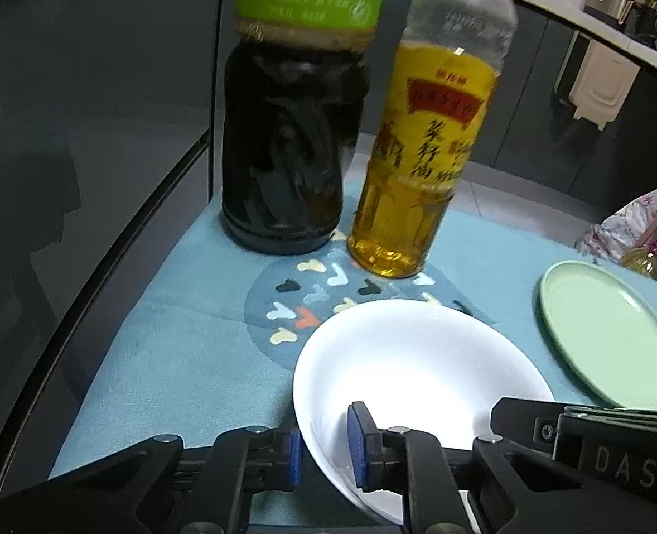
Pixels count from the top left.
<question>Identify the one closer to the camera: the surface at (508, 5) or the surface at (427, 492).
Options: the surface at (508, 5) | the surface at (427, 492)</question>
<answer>the surface at (427, 492)</answer>
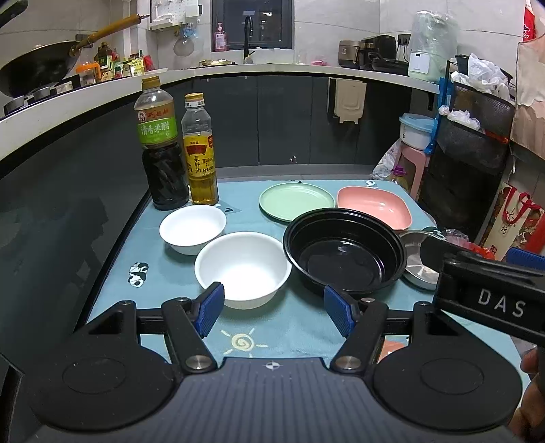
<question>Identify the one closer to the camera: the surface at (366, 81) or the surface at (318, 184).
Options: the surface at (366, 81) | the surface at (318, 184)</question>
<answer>the surface at (318, 184)</answer>
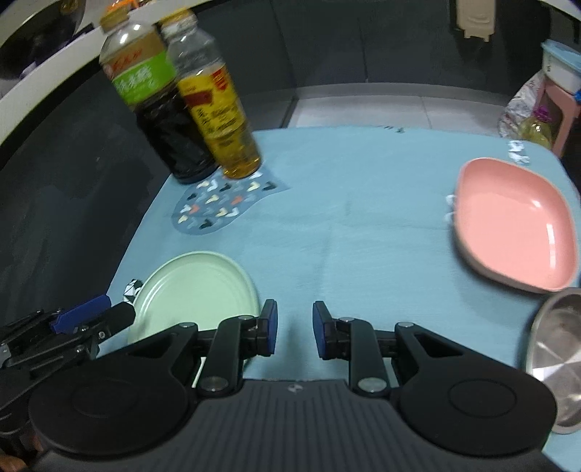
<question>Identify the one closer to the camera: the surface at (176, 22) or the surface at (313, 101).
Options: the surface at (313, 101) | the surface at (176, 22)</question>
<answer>the surface at (176, 22)</answer>
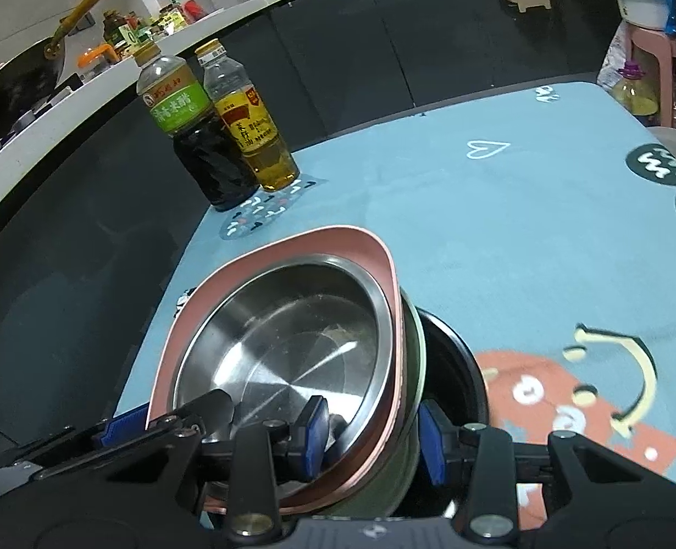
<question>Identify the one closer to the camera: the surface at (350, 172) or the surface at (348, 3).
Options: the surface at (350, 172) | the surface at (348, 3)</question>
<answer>the surface at (350, 172)</answer>
